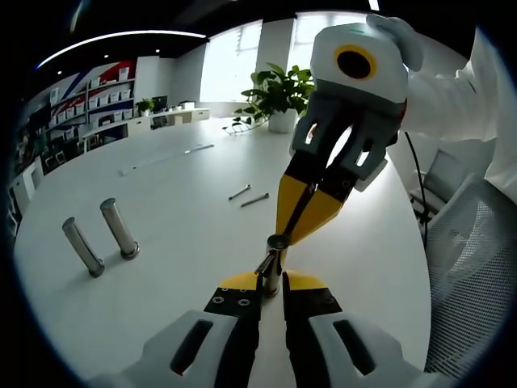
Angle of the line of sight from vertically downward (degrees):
59 degrees
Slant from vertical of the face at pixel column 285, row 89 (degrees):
32 degrees
